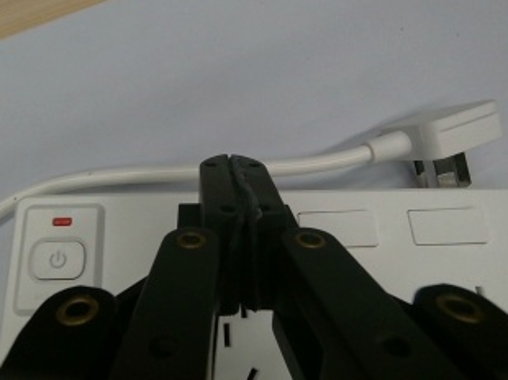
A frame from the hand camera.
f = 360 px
the power button tip-to-tip length	1.8 cm
the power button width (real)	1.2 cm
the plug depth estimate	14.0 cm
the power strip observed depth	13.5 cm
3D dist the plug @ (446, 130) to the power button @ (58, 257)	15.6 cm
